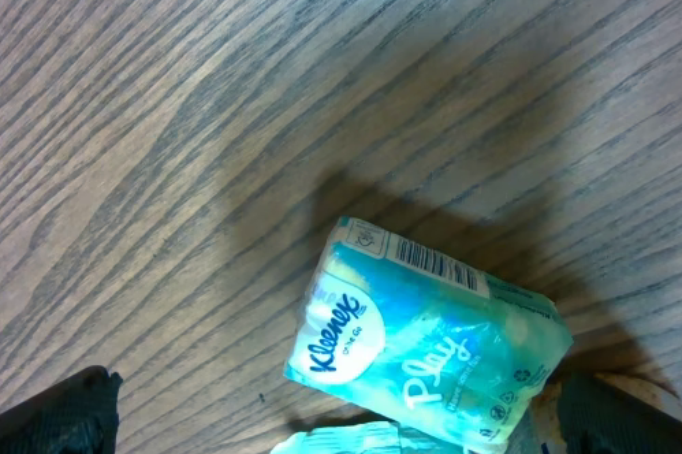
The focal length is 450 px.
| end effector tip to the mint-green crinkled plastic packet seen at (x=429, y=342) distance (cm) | 4 |
